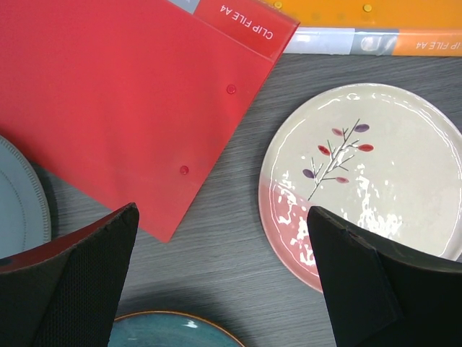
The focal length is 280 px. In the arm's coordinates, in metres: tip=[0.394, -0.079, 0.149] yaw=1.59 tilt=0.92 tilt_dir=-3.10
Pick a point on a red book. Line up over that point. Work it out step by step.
Red book: at (127, 94)
Spot straight below the gripper: (229, 199)
Gap right in the image ≈ -0.097 m
Gap up in the image ≈ 0.100 m
Image right, in the arm's axes = (cos(yaw), sin(yaw)) = (cos(1.59), sin(1.59)) = (-0.019, 1.000)
Image up, in the arm's axes = (-sin(yaw), cos(yaw)) = (-1.000, -0.019)
Move = gap right * image right + gap up * image up = -0.097 * (-0.019, 1.000) + 0.100 * (-1.000, -0.019) = (-0.098, -0.099) m
Target = tip + move = (0.394, -0.079) + (-0.098, -0.099) = (0.296, -0.178) m
Distance to move = sqrt((-0.098)^2 + (-0.099)^2) = 0.139 m
Lined up to begin with (within 0.02 m)? 0.139 >= 0.02, so no
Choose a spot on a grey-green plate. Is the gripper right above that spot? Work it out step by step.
Grey-green plate: at (24, 212)
Spot straight below the gripper: (229, 199)
Gap right in the image ≈ -0.196 m
Gap up in the image ≈ -0.013 m
Image right, in the arm's axes = (cos(yaw), sin(yaw)) = (cos(1.59), sin(1.59)) = (-0.019, 1.000)
Image up, in the arm's axes = (-sin(yaw), cos(yaw)) = (-1.000, -0.019)
Move = gap right * image right + gap up * image up = -0.196 * (-0.019, 1.000) + (-0.013) * (-1.000, -0.019) = (0.017, -0.196) m
Target = tip + move = (0.394, -0.079) + (0.017, -0.196) = (0.411, -0.275) m
Distance to move = sqrt(0.017^2 + (-0.196)^2) = 0.197 m
Lined up (within 0.02 m)? 0.197 >= 0.02, so no
